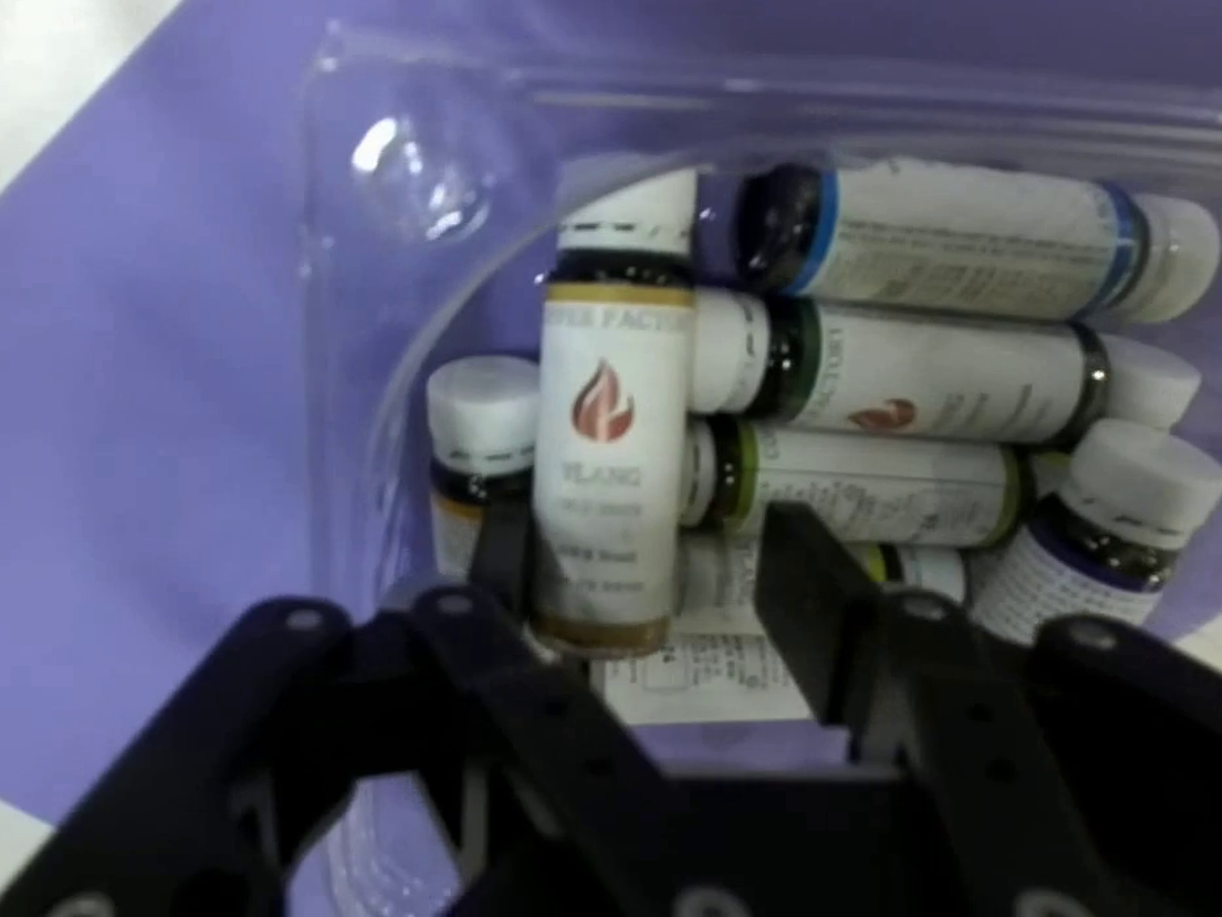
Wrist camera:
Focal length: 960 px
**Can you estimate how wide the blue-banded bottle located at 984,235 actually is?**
24 mm

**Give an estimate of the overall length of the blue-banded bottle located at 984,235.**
85 mm

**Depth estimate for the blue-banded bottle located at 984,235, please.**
154 mm

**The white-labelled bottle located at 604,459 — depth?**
148 mm

